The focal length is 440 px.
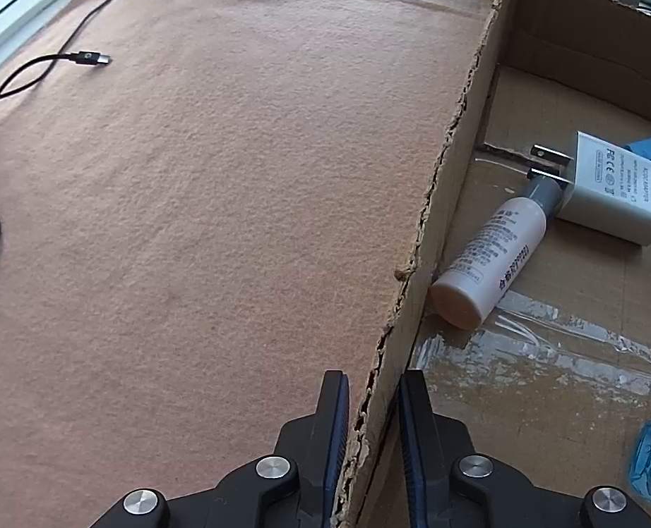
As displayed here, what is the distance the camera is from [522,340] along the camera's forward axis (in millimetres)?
136

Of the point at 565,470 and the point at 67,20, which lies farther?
the point at 67,20

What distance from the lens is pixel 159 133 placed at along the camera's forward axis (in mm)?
205

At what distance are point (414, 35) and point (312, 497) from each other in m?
0.26

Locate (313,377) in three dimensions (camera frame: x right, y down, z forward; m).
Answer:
(-0.004, 0.038, 0.141)

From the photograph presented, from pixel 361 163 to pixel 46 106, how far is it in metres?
0.22

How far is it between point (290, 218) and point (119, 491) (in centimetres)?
12.2

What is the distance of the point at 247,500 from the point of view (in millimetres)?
69

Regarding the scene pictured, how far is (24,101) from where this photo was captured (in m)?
0.24

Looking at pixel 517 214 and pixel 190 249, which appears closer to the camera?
pixel 517 214

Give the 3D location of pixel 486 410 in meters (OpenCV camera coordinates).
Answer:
(0.050, 0.047, 0.125)

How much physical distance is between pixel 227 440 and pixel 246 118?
0.15 metres

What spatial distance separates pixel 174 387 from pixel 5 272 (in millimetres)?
115

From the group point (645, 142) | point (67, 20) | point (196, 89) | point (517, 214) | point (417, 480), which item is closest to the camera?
point (417, 480)

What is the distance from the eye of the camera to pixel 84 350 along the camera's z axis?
14.9cm

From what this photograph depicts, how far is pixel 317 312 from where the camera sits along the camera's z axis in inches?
6.00

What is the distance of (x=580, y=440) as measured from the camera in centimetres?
11.6

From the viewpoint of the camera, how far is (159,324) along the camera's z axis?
0.15 m

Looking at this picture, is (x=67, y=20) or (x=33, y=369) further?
(x=67, y=20)

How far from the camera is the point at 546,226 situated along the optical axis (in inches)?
6.28

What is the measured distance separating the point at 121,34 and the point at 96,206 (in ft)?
0.58

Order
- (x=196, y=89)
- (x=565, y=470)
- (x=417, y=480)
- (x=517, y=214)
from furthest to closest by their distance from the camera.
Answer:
(x=196, y=89) → (x=517, y=214) → (x=565, y=470) → (x=417, y=480)

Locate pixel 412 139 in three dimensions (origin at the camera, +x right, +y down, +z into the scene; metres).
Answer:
(0.039, -0.057, 0.192)
